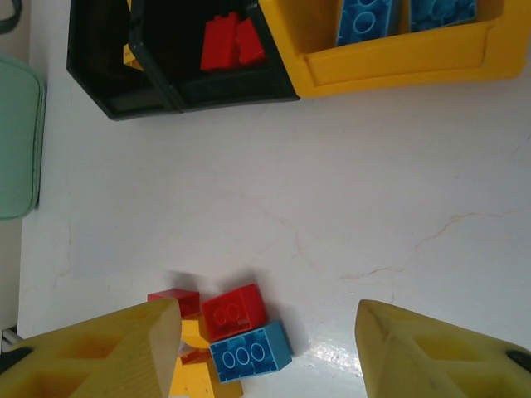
<question>Which side of the blue lego at pixel (260, 351), left or right in the camera view, faces away from the blue brick at pixel (428, 14)? Format: JSON</question>
<answer>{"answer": "left"}</answer>
<question>With x counting up from the image's left edge, would assigning the blue lego at pixel (260, 351)'s x to the blue brick at pixel (428, 14) by mistake give an x that is too small or too large? Format: JSON</question>
<answer>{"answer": "too small"}</answer>
